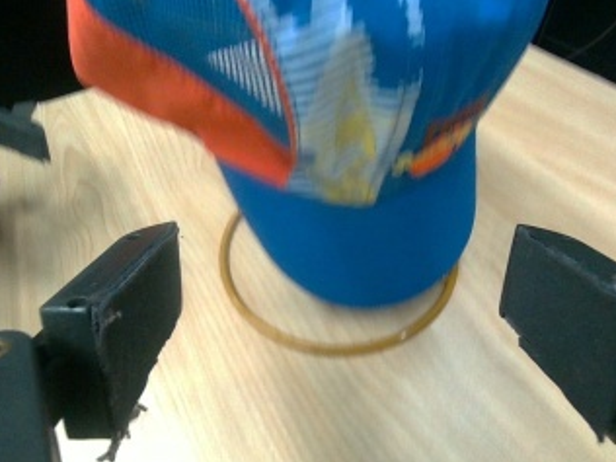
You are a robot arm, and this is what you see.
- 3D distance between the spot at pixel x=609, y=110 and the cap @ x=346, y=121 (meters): 0.364
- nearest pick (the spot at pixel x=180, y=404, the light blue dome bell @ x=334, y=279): Not in frame
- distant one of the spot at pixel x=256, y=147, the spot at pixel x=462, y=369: spot at pixel x=462, y=369
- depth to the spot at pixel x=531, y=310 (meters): 0.088
